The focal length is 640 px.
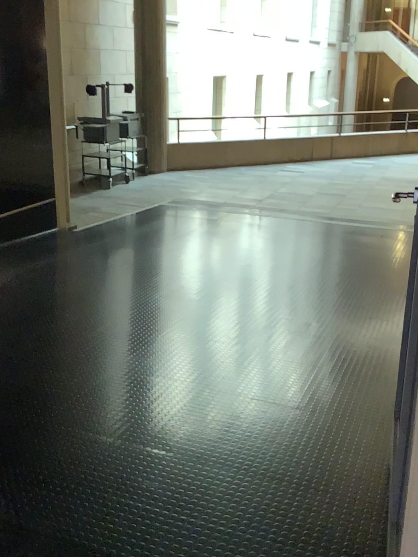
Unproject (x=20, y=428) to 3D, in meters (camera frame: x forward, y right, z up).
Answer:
(2.80, -0.80, -0.64)

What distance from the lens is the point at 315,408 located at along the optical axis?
313 centimetres

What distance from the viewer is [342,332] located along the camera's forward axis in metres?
4.03

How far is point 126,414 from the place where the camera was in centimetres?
301

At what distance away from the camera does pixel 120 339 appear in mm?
3891

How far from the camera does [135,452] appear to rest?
8.83 ft

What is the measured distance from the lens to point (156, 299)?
4.55 m

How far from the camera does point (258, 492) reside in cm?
247

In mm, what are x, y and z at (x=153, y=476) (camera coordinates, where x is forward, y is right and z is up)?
(2534, -214, -766)

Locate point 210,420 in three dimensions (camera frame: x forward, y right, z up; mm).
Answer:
(2993, 8, -650)

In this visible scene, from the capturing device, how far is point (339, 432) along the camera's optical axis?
2904 mm

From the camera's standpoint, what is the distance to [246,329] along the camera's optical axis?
4.07m
